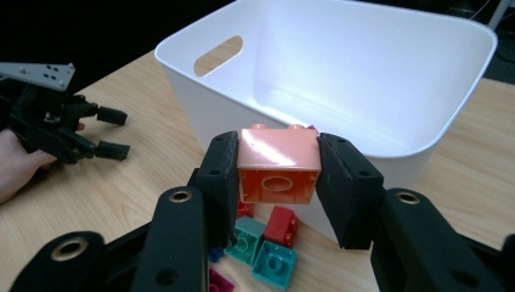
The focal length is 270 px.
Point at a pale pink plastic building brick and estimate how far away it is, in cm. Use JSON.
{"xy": [279, 167], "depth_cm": 9.8}
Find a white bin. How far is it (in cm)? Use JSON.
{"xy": [366, 69], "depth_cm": 30.2}
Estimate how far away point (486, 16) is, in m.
1.60
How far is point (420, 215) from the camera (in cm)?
6.3
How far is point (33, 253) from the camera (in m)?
0.29
